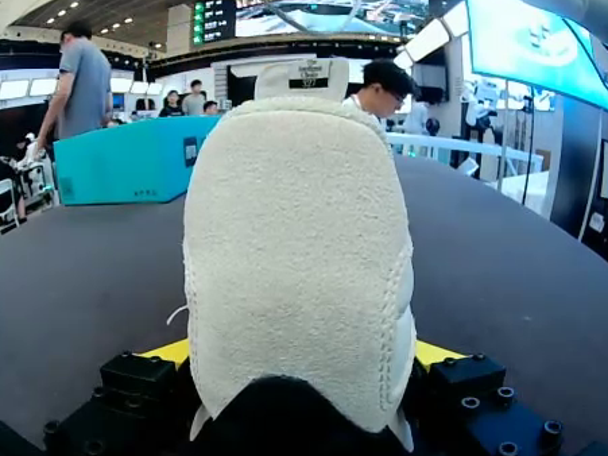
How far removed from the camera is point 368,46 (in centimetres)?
553.2

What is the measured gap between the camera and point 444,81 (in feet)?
15.182

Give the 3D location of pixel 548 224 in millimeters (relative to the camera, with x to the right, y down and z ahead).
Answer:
(395, -7, 337)

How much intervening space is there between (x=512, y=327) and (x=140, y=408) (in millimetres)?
212

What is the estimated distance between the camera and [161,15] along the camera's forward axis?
4.883 metres

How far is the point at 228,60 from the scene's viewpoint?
5986 millimetres

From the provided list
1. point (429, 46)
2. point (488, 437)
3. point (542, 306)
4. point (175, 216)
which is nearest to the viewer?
point (488, 437)

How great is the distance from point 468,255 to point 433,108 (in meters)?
5.703

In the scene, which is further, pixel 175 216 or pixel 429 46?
pixel 429 46

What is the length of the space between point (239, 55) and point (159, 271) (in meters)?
7.285

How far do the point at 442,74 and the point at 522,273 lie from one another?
594.0cm

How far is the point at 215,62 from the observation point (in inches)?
235.93

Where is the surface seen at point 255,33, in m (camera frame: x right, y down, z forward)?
(-1.130, -4.546, 5.460)

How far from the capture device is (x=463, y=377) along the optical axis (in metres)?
0.060

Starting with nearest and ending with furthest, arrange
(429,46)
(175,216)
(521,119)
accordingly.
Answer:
(175,216) < (521,119) < (429,46)

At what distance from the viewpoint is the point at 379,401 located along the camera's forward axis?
0.055 metres

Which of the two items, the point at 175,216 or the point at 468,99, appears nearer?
the point at 175,216

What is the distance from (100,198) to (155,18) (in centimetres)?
751.7

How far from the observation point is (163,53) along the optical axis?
19.053 feet

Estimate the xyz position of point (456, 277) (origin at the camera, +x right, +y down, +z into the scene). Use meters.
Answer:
(0.131, 0.042, 0.218)

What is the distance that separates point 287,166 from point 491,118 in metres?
2.670

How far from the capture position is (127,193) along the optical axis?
428mm

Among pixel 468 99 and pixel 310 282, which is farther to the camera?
pixel 468 99
